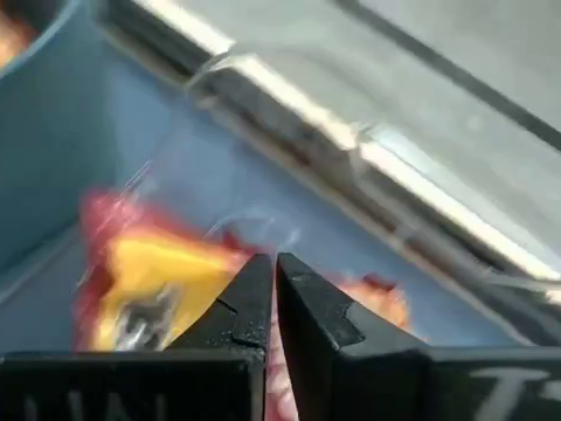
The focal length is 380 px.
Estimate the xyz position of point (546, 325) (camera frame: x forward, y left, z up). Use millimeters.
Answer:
(206, -135, -59)

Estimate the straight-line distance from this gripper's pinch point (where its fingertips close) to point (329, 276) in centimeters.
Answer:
10.0

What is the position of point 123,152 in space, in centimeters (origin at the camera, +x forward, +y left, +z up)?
(20.8, 8.9, 3.3)

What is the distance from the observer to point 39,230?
16.9 centimetres

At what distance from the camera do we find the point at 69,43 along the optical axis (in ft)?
0.345

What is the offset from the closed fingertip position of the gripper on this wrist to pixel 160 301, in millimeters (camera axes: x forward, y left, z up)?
(0, 36, -9)

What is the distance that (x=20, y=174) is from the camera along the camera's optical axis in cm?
12.5

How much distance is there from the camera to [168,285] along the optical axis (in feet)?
0.365

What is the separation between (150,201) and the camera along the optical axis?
7.97 inches

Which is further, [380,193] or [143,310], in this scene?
[380,193]

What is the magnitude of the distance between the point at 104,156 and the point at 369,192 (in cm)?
13.9

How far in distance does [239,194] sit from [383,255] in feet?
0.282

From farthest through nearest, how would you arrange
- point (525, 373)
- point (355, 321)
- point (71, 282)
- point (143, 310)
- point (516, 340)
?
point (516, 340), point (71, 282), point (143, 310), point (355, 321), point (525, 373)

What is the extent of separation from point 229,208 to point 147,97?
0.086 meters

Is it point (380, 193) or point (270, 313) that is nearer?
point (270, 313)

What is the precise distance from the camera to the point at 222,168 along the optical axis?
0.709ft

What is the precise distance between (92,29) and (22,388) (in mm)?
116

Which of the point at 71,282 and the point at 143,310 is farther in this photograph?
the point at 71,282

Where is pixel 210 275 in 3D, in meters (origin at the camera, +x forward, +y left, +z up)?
(0.116, 0.021, -0.020)

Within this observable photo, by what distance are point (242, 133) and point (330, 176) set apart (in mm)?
57

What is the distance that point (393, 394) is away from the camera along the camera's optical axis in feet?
0.146

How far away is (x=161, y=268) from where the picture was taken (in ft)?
0.363

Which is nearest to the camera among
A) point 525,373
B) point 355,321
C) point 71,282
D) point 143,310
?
point 525,373

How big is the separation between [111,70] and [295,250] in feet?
0.515

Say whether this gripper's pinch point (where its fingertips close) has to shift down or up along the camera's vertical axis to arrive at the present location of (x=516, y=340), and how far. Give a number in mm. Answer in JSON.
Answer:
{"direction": "down", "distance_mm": 50}

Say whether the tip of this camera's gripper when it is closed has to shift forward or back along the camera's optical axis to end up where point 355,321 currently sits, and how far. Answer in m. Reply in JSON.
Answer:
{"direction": "back", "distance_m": 0.040}

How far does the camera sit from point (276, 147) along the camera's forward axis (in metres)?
0.226
